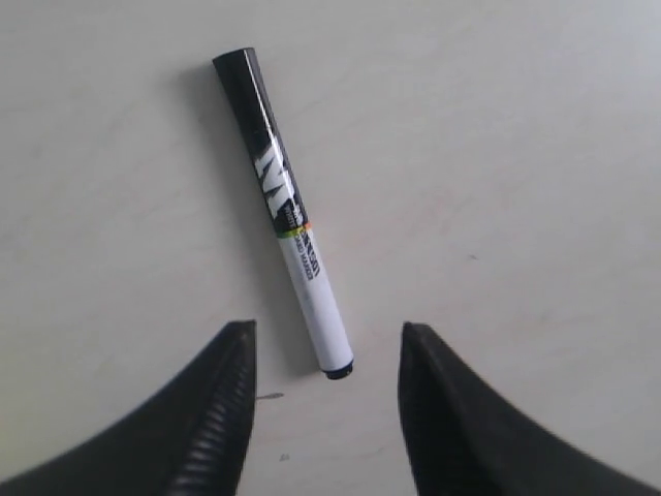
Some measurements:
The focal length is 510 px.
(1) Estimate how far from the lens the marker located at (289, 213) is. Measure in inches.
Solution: Maybe 8.2 in.
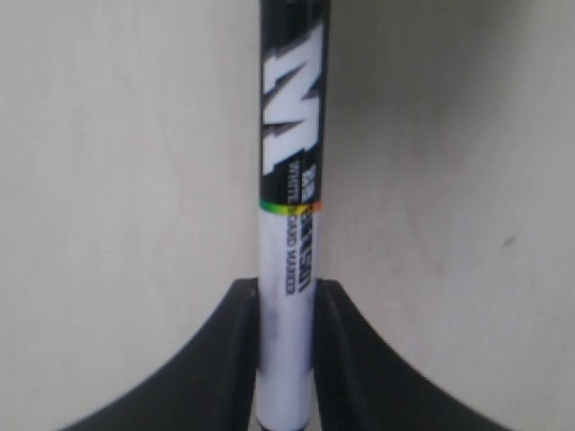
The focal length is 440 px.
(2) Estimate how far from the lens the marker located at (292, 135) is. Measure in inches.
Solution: Maybe 3.4 in.
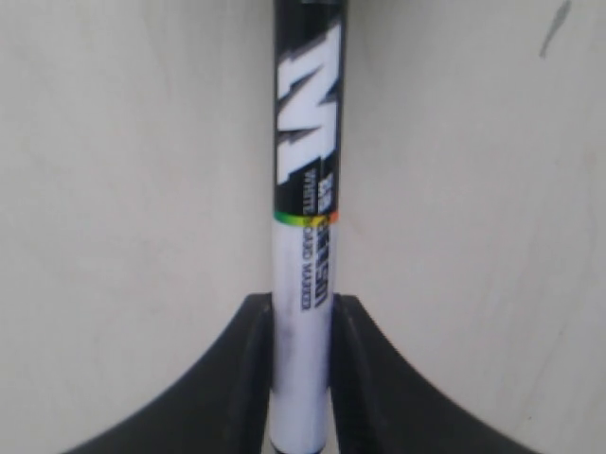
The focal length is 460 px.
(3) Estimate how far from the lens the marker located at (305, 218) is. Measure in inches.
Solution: Maybe 3.5 in.
